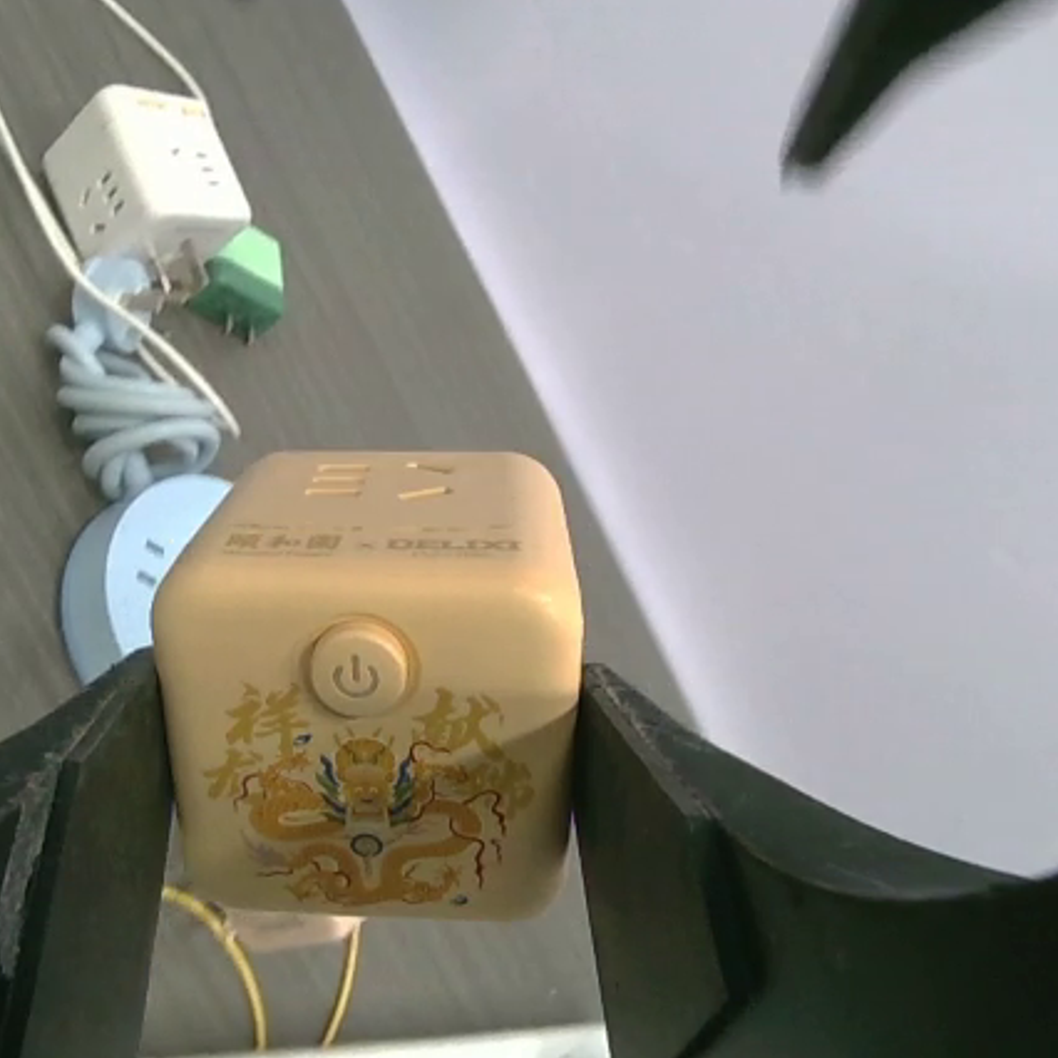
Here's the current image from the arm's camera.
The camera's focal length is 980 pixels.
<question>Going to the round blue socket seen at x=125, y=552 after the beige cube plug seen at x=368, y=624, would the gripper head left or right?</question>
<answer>left</answer>
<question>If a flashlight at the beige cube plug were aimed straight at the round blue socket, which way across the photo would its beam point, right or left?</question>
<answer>left</answer>
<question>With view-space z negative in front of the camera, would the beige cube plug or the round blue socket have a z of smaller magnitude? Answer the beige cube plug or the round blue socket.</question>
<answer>the beige cube plug</answer>
